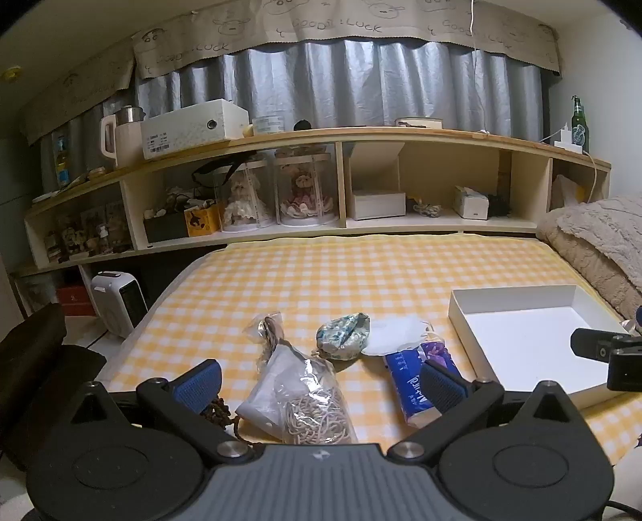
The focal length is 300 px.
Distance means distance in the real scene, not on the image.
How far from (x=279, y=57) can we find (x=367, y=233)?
2.509 feet

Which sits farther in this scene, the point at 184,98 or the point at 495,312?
the point at 184,98

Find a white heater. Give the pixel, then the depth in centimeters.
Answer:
[118, 301], 74.9 centimeters

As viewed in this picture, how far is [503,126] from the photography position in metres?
0.891

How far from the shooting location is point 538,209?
0.803 metres

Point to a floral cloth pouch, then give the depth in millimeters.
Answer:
(343, 332), 420 millimeters

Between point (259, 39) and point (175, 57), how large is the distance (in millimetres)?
361

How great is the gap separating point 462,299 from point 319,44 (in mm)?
1016

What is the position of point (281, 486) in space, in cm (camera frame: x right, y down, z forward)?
(-0.8, 3.8, 4.9)

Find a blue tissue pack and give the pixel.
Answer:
[413, 385]

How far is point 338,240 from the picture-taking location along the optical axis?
2.674 ft

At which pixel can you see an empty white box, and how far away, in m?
(526, 341), 0.414 m

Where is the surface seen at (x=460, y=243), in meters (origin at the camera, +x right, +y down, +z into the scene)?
(0.388, -0.136, 0.758)

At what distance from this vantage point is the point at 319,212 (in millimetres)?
883

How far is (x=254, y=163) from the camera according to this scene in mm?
835

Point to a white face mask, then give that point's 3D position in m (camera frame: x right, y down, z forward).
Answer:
(395, 335), at (0.119, 0.068, 0.457)

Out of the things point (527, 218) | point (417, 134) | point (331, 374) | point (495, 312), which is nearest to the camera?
point (331, 374)

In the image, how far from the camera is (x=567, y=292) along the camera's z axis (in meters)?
0.465

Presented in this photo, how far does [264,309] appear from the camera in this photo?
1.795ft

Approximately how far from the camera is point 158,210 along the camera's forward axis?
3.074ft

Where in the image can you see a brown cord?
(221, 413)

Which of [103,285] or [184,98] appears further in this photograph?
[184,98]

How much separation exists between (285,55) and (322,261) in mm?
835
